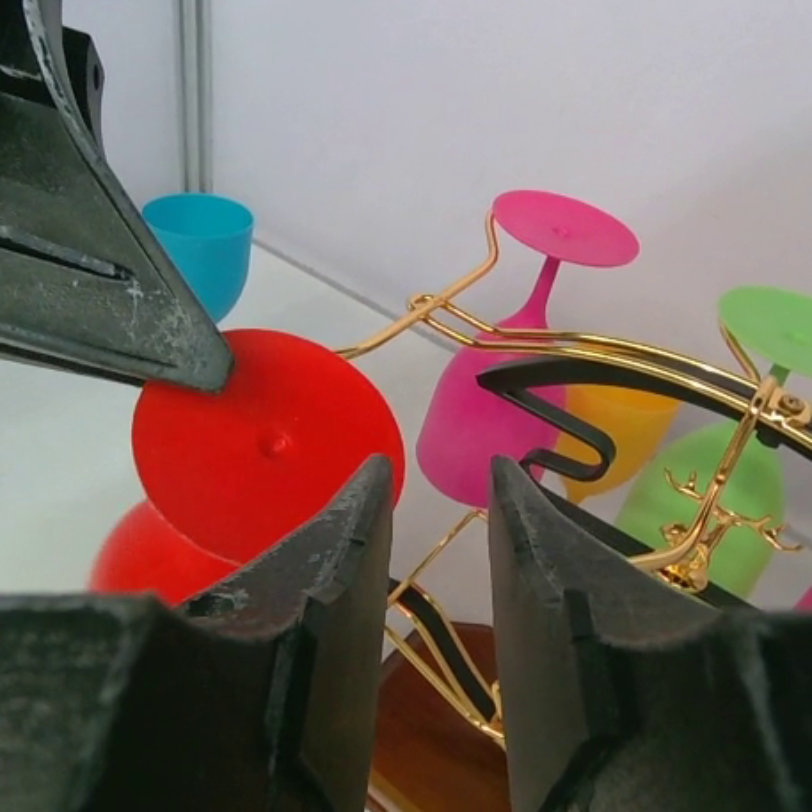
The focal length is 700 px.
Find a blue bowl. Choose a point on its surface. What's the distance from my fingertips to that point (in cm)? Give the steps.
Where the fingertips would meet: pixel (439, 467), depth ≈ 14.9 cm
Blue bowl: pixel (187, 221), depth ≈ 56.6 cm
Ahead = object depth - fingertip depth = 56.6 - 14.9 = 41.7 cm
Right of the fingertips ≈ -21.2 cm
Down from the fingertips ≈ -15.4 cm
Distance = sqrt(ahead^2 + right^2 + down^2) = sqrt(41.7^2 + (-21.2)^2 + (-15.4)^2) = 49.2 cm
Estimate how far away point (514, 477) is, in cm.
12.6
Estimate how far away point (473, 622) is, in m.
0.48
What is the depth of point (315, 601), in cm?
7.5
